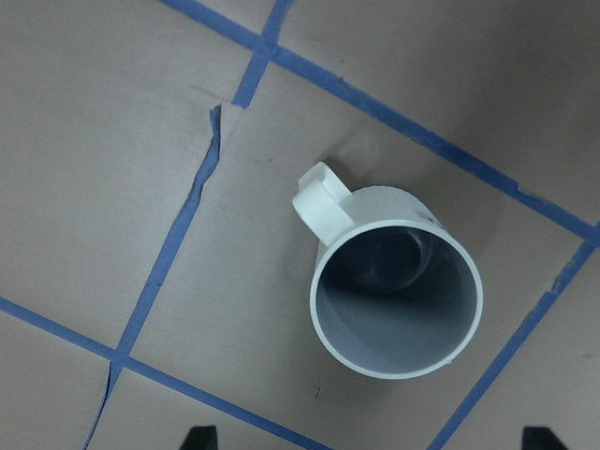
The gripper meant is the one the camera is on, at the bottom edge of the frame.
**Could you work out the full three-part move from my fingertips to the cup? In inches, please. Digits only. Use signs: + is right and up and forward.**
(+1.4, +0.6, +7.0)

